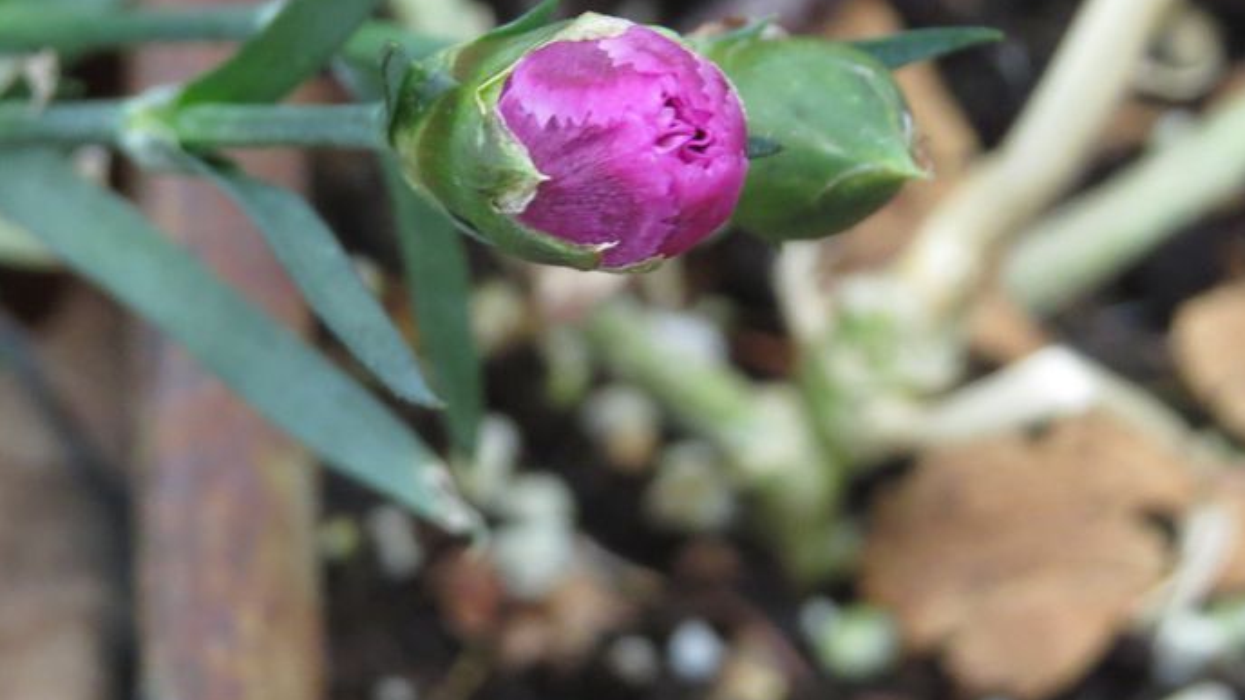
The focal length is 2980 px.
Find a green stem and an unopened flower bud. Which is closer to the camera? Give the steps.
Green stem: at (118, 125), depth ~ 19.1 cm
Unopened flower bud: at (576, 141), depth ~ 15.5 cm
Depths: 15.5 < 19.1
Closer: unopened flower bud
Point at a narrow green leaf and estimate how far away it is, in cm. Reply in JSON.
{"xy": [212, 322], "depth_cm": 19.6}
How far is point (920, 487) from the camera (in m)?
0.276
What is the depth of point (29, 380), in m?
0.254
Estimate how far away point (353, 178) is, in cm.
29.2
